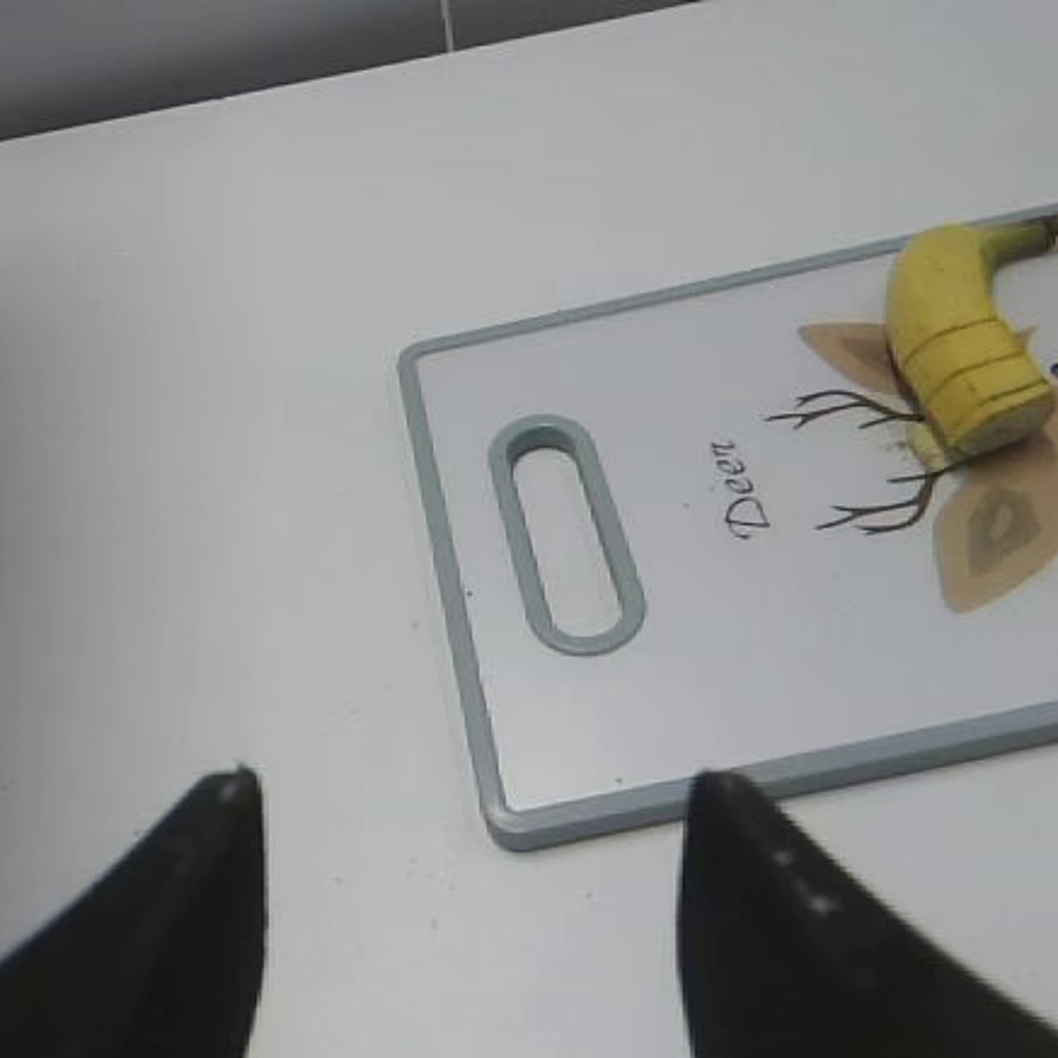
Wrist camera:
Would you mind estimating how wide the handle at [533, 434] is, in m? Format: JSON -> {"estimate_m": 0.038}
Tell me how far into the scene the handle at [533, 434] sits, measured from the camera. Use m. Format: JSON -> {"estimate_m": 0.446}
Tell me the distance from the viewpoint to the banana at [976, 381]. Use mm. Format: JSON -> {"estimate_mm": 393}
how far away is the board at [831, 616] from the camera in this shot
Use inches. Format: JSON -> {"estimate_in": 14.9}
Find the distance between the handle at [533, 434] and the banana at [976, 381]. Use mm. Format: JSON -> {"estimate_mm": 151}
